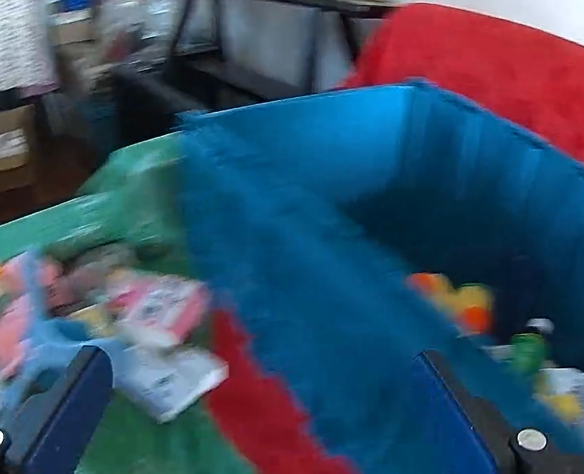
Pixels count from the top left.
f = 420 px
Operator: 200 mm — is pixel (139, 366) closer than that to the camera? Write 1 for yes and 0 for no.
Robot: 0
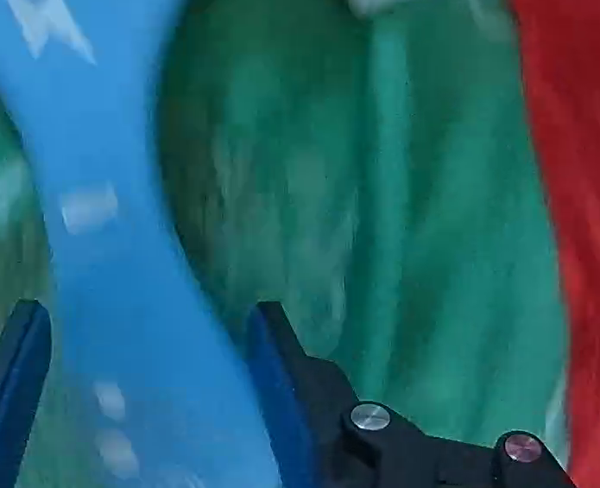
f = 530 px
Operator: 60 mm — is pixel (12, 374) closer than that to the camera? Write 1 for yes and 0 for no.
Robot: 0
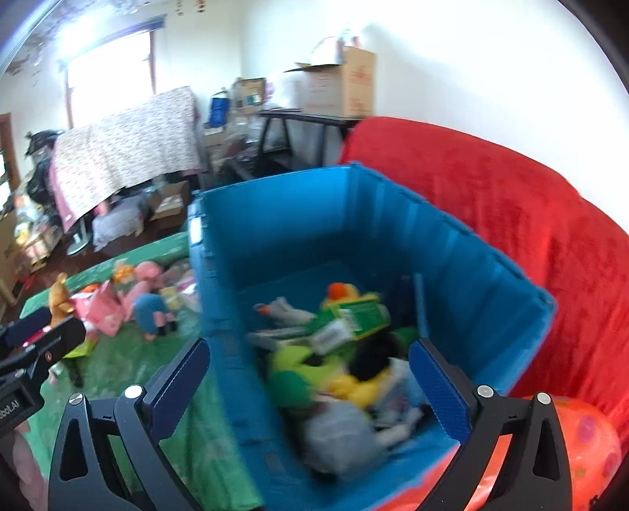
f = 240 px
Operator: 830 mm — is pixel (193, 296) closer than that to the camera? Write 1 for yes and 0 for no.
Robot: 1
